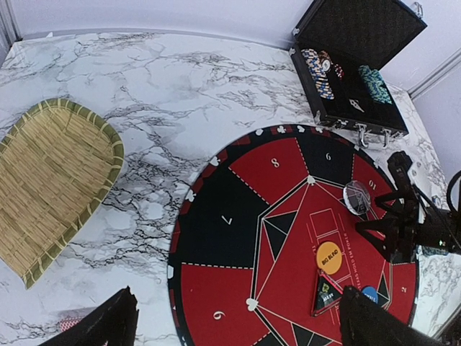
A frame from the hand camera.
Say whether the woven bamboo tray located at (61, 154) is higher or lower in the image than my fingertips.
Higher
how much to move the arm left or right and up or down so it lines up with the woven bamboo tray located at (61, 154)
22.1 cm left; 0.8 cm up
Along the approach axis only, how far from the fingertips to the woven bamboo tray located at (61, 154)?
Approximately 18.0 cm
